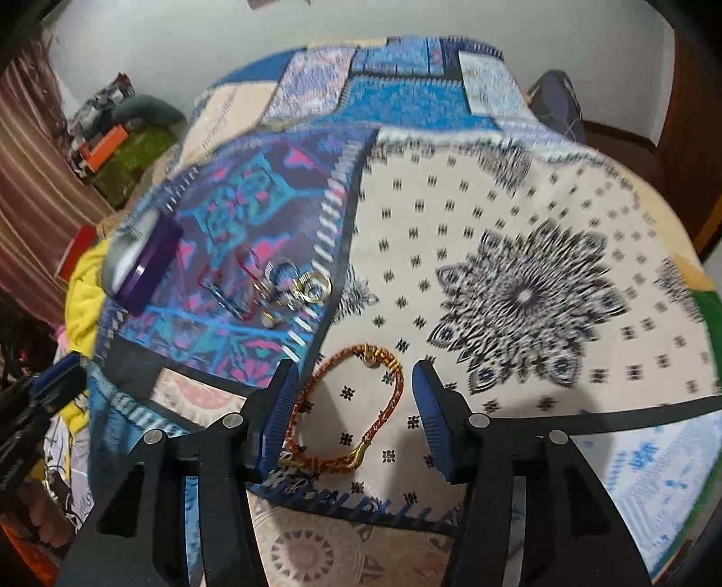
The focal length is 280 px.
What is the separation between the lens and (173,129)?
4.107 feet

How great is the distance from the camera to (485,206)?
0.162 m

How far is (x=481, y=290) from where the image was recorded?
141 mm

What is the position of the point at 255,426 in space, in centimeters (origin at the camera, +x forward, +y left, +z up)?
(7.5, 3.0, -3.9)

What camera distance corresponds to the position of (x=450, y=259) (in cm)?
15.9

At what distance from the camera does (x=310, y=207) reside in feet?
0.611

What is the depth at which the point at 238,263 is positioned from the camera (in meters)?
0.190

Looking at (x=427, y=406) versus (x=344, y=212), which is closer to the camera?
(x=427, y=406)

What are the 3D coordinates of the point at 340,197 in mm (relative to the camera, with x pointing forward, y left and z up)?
(183, 8, 70)

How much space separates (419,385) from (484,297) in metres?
0.065

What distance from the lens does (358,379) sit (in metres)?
0.139

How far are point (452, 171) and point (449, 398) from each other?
154mm

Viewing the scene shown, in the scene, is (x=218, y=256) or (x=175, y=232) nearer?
(x=218, y=256)

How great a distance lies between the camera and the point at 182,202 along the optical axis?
0.797 feet

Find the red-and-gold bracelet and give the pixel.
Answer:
[348,407]

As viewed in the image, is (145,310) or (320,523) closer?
(320,523)

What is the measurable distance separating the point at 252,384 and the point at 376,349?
2.83 inches

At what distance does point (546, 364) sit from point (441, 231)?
10.4 cm
